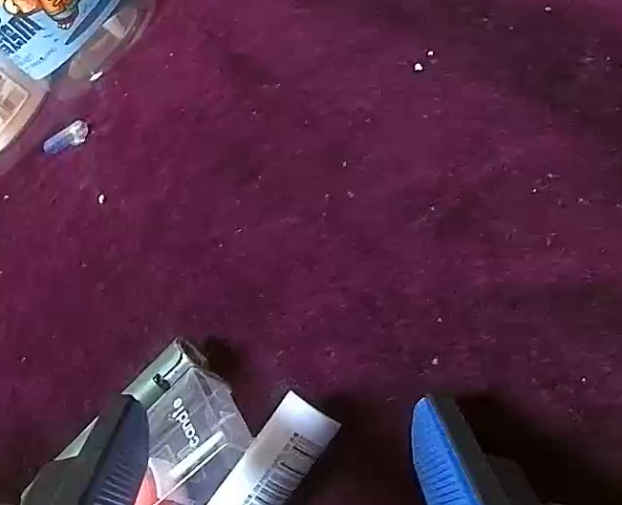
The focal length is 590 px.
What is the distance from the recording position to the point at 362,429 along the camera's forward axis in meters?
0.135

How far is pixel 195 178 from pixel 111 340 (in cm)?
7.1

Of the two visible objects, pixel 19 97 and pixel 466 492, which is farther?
pixel 19 97

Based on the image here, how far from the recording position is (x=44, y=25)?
0.311 metres

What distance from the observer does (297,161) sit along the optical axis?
0.644 ft

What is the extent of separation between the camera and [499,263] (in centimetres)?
13.7

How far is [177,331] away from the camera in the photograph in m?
0.187

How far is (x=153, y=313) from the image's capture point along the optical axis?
200mm

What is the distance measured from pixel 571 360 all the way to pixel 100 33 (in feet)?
1.072

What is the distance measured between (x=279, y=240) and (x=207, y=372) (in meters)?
0.048

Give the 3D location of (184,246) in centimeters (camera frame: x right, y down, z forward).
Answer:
(-4.5, -0.2, 20.8)

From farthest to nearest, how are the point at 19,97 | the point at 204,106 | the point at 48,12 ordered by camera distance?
the point at 19,97, the point at 48,12, the point at 204,106

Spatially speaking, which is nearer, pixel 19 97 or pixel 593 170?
pixel 593 170

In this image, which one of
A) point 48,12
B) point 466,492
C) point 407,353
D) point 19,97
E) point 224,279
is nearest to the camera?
point 466,492

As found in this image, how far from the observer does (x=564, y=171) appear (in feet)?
0.450

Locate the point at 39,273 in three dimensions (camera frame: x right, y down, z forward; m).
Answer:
(-0.131, 0.010, 0.264)

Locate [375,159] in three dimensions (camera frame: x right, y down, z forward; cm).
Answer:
(2.0, -2.8, 17.7)

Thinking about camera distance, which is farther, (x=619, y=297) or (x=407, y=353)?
(x=407, y=353)

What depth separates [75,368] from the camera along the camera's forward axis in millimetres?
209

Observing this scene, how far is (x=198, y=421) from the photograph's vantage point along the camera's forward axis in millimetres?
144

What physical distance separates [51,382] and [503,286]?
6.85 inches

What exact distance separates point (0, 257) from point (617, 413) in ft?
1.020
